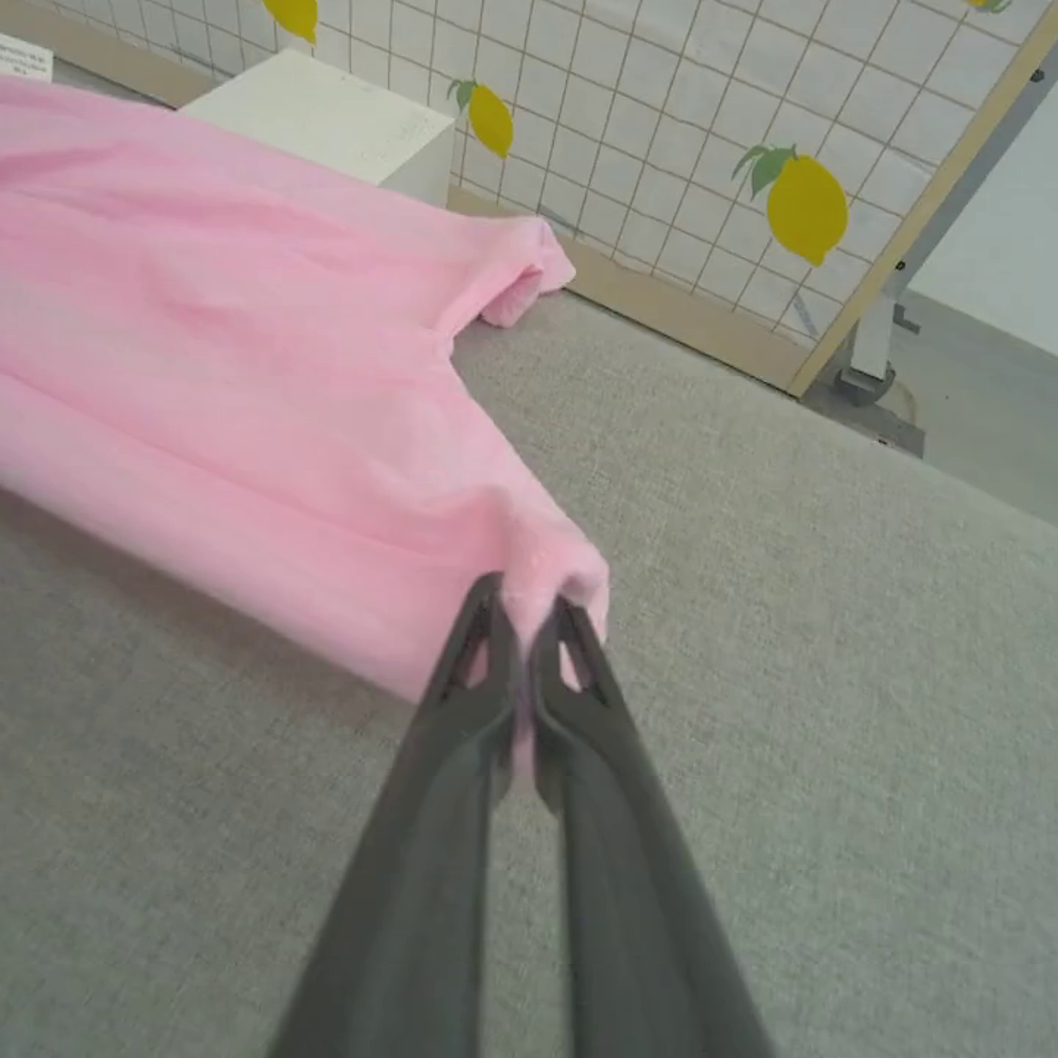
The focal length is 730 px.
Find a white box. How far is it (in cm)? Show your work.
Position in the image: (324, 116)
Opposite edges: (231, 78), (449, 160)
Size in the image = sqrt((449 - 231)^2 + (160 - 78)^2) = 233 px
True size ≈ 24.9 cm
Depth = focal length * true size / size in the image = 730 * 24.9 / 233 = 78.0 cm
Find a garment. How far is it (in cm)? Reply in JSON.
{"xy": [112, 325], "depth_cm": 21.0}
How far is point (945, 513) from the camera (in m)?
0.286
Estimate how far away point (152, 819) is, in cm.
16.9
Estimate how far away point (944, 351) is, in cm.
91.8
